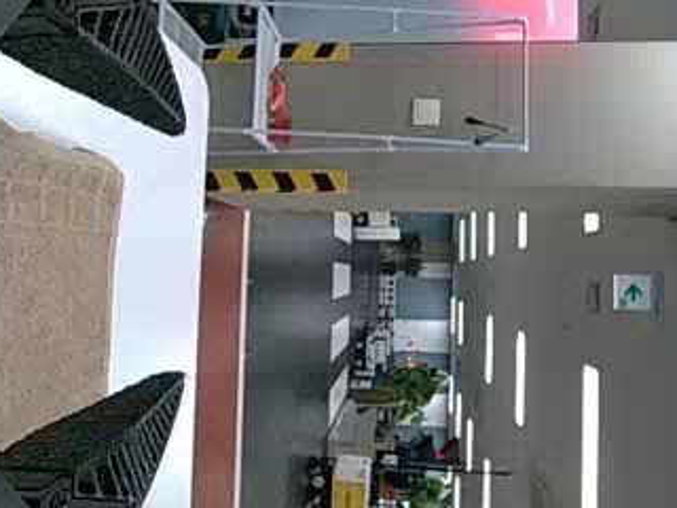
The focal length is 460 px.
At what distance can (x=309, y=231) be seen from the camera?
17.077ft

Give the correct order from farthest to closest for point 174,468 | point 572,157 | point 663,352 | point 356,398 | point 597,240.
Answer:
point 356,398
point 597,240
point 663,352
point 572,157
point 174,468

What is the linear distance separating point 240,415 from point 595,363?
2.904m

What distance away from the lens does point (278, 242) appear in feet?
13.238

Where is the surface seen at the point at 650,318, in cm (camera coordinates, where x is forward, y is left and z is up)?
(286.7, -205.3, -42.5)

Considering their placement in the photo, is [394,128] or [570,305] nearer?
[394,128]

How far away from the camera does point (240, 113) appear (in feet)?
7.309

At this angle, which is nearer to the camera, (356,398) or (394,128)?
(394,128)

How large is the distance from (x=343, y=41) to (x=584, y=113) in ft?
3.833

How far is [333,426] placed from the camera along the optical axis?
7.040 metres

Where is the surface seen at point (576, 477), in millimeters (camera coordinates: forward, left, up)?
(4084, -2205, -2070)

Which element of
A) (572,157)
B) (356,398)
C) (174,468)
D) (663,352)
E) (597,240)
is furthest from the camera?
(356,398)

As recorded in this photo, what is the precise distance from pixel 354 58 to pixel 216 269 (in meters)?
1.441

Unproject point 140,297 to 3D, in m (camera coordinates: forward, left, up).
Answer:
(0.515, 0.215, -0.047)

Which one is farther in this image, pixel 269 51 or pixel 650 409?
pixel 650 409

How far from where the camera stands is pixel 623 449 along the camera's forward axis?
3193mm

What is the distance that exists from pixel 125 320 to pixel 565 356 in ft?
15.783

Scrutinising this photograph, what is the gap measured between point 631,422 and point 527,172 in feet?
7.390

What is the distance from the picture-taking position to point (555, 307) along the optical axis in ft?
15.755

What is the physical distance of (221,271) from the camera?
2.838 m

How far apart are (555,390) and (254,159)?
4.184 metres

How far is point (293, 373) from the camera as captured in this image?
4.614m

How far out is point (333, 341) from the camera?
693.3 centimetres
